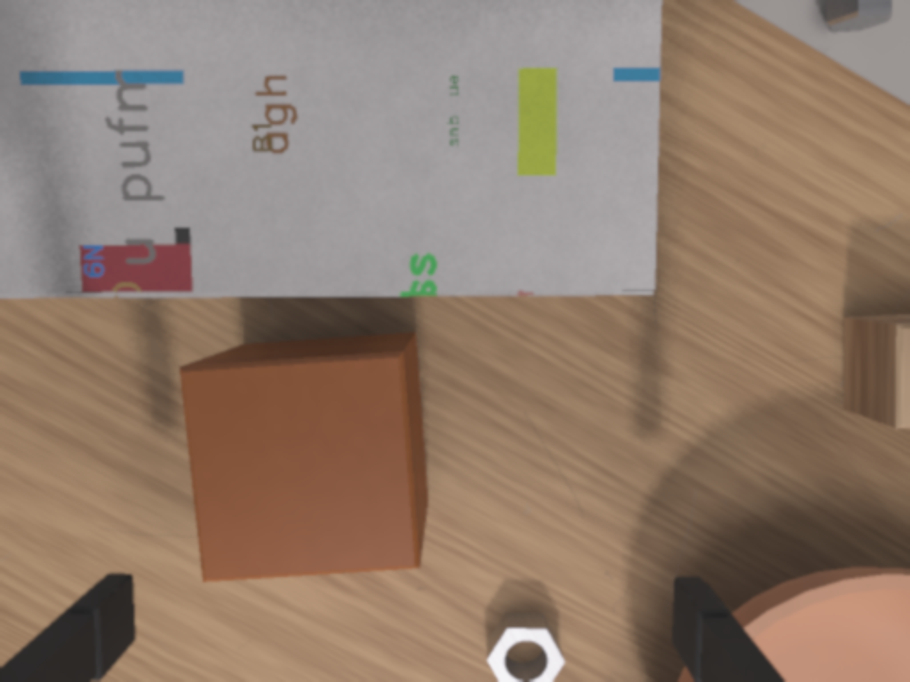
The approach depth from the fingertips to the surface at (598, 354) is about 3 centimetres.
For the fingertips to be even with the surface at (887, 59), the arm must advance 3 centimetres.
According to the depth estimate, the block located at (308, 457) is 13 centimetres from the camera.
